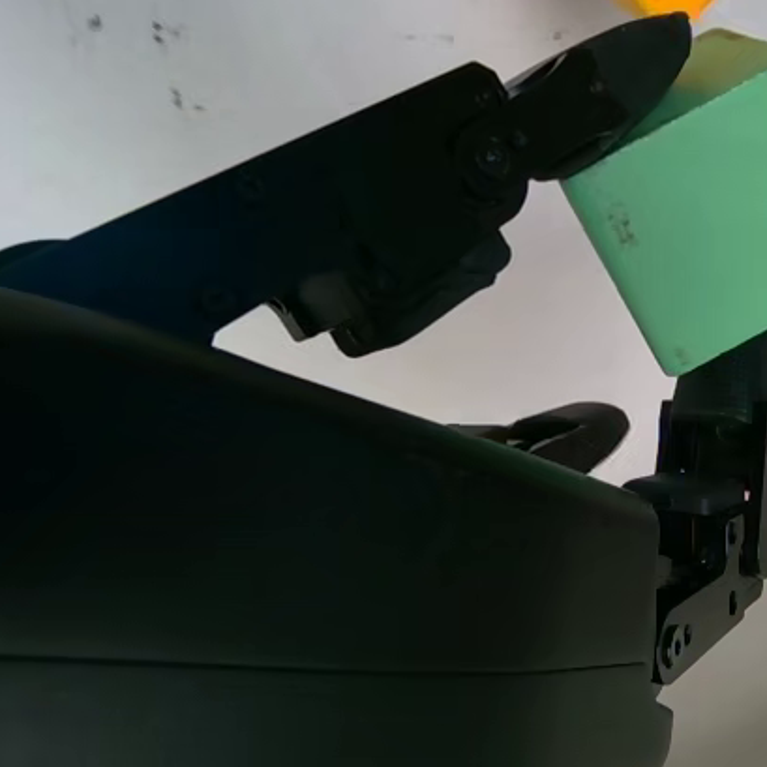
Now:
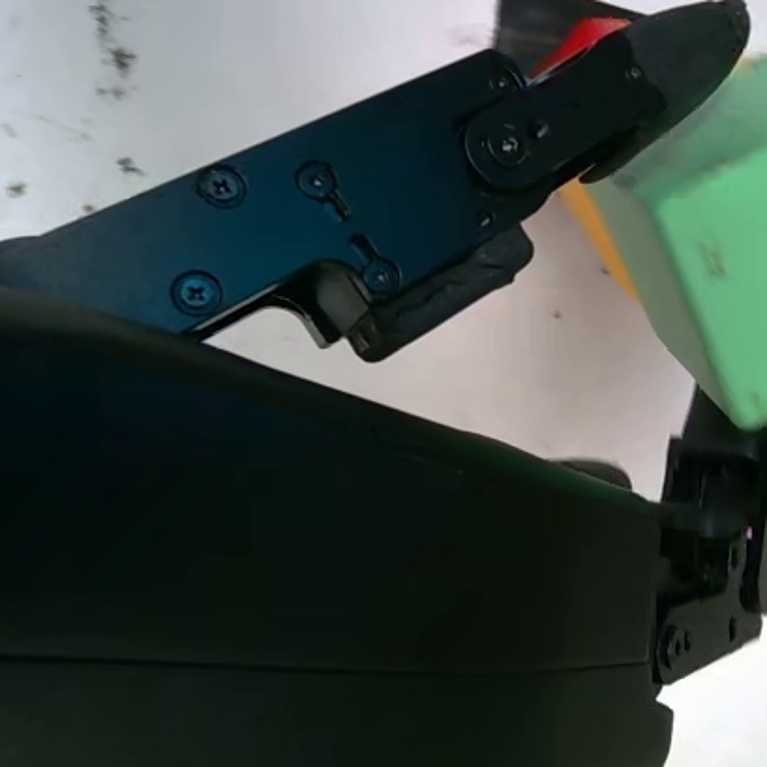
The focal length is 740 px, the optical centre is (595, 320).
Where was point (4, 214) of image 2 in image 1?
[89, 47]
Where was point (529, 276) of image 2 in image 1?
[526, 10]
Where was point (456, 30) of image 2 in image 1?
out of view
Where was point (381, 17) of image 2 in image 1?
out of view
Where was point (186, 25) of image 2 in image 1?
out of view
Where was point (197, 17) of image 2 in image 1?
out of view
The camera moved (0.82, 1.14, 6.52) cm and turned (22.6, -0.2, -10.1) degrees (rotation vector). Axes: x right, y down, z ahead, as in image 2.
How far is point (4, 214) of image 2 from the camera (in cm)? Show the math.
In image 1: (89, 47)
Lens distortion: too large to triangulate
Estimated depth ≈ 21.3 cm
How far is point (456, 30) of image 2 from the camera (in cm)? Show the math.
In image 1: out of view, so can't triangulate
Estimated depth ≈ 23.0 cm
